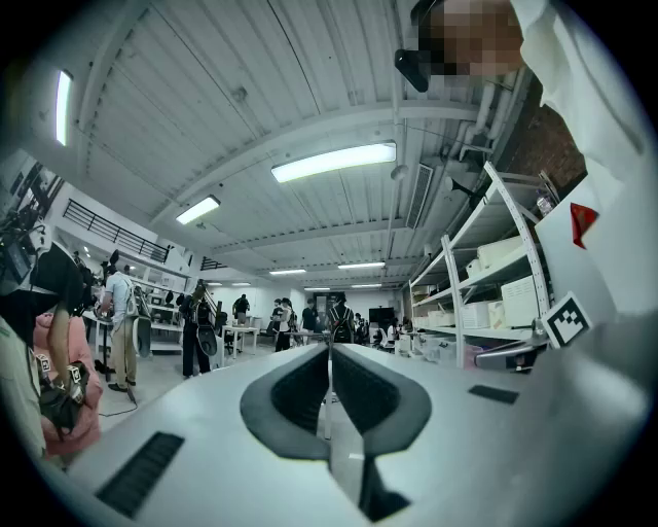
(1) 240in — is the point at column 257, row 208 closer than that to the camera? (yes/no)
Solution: Yes
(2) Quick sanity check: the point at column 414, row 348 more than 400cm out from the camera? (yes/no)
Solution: No
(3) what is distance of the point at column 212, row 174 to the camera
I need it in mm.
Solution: Approx. 1512mm
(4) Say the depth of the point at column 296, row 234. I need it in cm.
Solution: Approx. 327.4cm
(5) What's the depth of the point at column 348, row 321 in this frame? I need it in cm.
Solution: Approx. 215.3cm
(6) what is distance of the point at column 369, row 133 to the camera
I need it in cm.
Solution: Approx. 130.7cm
